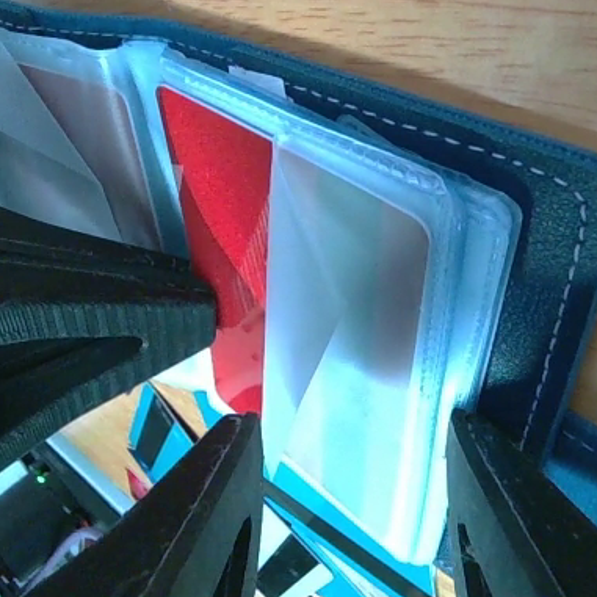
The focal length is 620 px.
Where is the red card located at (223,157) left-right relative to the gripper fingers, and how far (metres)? Roughly 0.021 metres to the left.
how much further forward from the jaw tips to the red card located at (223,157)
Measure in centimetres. About 2.2 centimetres, forward only.
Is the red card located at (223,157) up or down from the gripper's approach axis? Move the gripper up.
